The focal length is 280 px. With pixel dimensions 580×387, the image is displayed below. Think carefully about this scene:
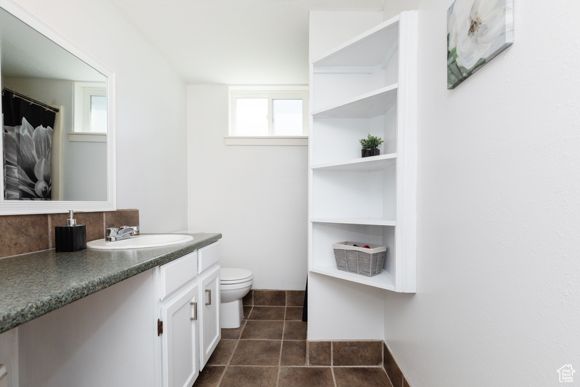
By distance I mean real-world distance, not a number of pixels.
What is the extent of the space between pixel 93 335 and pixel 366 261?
135 cm

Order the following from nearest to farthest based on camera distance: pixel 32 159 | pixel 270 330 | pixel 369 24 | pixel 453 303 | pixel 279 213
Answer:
1. pixel 453 303
2. pixel 32 159
3. pixel 369 24
4. pixel 270 330
5. pixel 279 213

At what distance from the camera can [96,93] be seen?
161 cm

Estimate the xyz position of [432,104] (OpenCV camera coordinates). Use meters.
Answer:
(0.62, -0.39, 1.22)

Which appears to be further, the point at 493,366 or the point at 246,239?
the point at 246,239

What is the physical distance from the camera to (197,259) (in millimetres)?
1603

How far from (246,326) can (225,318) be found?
8.1 inches

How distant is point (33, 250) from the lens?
4.05 feet

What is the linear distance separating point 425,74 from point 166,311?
1579 millimetres

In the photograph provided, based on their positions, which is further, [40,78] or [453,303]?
[40,78]

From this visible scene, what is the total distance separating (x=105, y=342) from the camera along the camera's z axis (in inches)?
45.2

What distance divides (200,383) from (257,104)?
8.58 feet

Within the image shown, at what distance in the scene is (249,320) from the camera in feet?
8.45

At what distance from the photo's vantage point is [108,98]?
1.70 meters

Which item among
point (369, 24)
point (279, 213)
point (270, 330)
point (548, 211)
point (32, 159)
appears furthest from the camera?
point (279, 213)

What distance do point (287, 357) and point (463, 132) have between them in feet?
5.85

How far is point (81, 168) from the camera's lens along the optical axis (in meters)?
1.51

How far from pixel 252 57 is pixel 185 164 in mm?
1276

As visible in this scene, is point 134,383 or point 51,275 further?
point 134,383

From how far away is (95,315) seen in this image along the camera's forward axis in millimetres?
1146

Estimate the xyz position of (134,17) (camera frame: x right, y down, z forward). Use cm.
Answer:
(-106, -121, 191)

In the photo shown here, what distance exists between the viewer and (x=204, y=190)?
9.83ft

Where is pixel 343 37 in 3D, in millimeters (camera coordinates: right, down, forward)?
(356, -1046, 1870)
